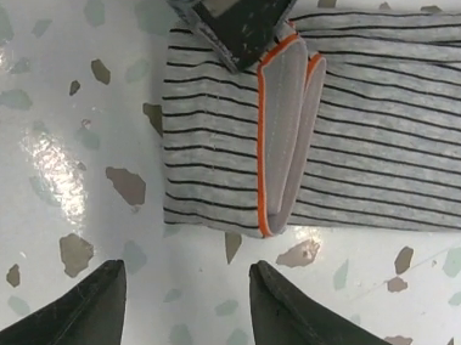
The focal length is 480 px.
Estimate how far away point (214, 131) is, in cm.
19.6
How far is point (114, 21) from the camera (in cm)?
18.7
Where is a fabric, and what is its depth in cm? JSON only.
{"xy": [438, 131], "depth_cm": 21.3}
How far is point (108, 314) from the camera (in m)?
0.120
